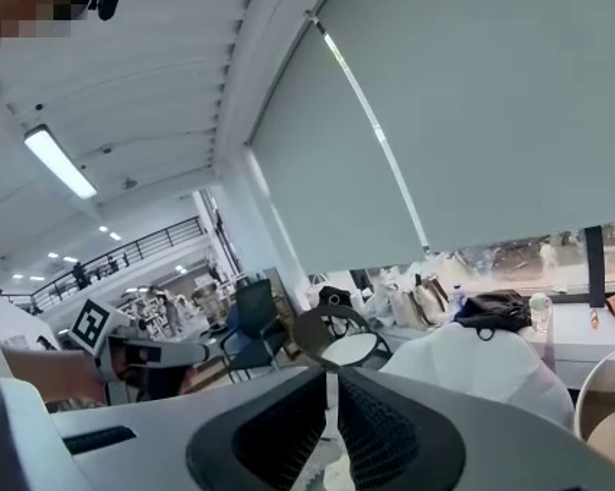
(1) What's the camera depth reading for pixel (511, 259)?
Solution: 3.4 ft
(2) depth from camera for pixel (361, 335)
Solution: 4.4 ft
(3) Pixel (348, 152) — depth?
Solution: 4.4 ft
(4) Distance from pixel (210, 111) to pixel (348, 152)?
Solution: 5.8 ft
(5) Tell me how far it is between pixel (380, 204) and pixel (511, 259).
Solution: 3.2 ft
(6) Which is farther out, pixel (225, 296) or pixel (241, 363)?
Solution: Pixel (225, 296)
